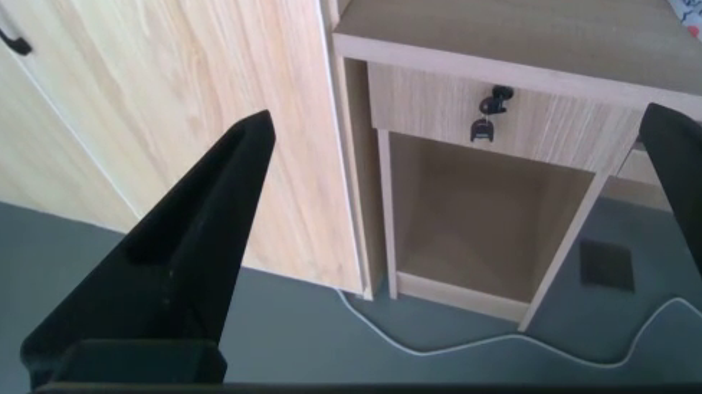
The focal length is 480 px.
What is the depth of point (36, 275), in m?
1.078
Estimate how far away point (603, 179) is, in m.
0.574
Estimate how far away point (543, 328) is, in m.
1.006
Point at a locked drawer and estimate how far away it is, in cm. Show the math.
Position in the image: (573, 133)
Edge pixels: (369, 93), (632, 144)
Apparent span = √((632 - 369)² + (144 - 93)²) = 268 px
Real span ≈ 28.7 cm
Depth = focal length · real span / apparent span = 480 · 28.7 / 268 = 51.4 cm
